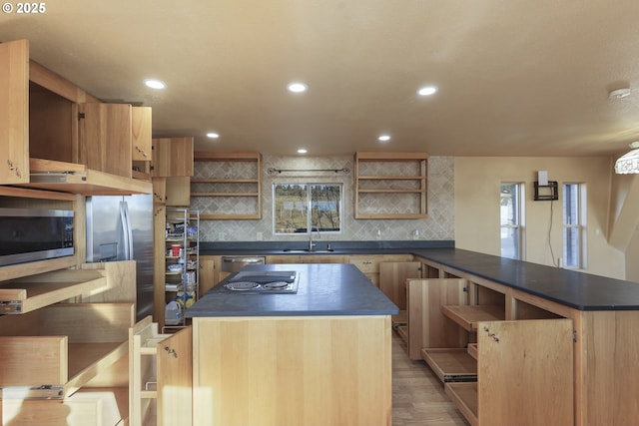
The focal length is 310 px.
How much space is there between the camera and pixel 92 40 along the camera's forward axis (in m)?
1.62

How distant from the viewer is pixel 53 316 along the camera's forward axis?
1.94m

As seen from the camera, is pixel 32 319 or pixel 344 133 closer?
pixel 32 319

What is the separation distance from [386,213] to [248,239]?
6.85 feet

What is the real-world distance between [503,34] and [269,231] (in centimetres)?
371

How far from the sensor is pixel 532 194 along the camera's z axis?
15.6ft

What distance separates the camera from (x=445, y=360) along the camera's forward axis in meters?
2.54

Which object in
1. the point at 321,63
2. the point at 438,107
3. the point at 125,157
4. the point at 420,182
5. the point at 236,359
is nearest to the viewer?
the point at 236,359

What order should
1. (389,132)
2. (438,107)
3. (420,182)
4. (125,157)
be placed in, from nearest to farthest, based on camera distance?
(125,157) < (438,107) < (389,132) < (420,182)

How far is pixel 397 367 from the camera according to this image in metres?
2.71

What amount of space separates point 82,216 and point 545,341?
3086 mm

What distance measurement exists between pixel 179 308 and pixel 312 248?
6.13ft

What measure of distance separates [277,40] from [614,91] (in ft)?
7.98

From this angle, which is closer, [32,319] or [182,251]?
[32,319]

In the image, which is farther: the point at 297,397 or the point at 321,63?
the point at 321,63

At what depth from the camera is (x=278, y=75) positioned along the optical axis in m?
2.02

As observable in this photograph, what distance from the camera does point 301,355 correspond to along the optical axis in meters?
1.49

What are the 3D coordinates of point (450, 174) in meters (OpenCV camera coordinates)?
(2.00, -0.59, 4.75)

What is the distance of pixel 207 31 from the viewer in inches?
60.4

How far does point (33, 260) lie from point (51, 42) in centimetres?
119

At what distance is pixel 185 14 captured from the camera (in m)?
1.41

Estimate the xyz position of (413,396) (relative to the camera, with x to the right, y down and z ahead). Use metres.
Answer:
(0.68, 1.33, 2.26)

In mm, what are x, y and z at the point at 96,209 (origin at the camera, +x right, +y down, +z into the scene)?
(-1728, -31, 2418)
